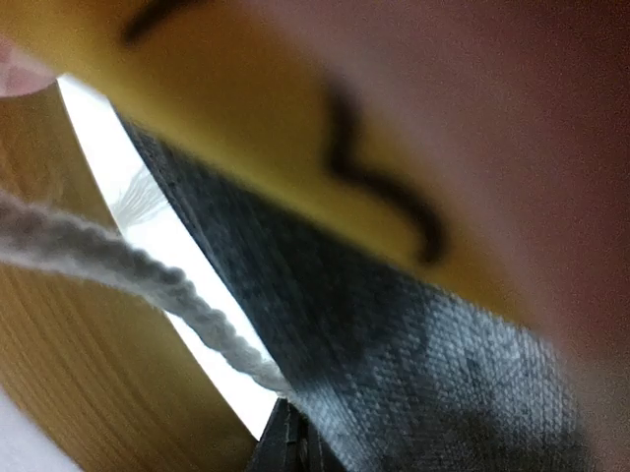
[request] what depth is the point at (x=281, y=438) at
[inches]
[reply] It's about 2.7 inches away.
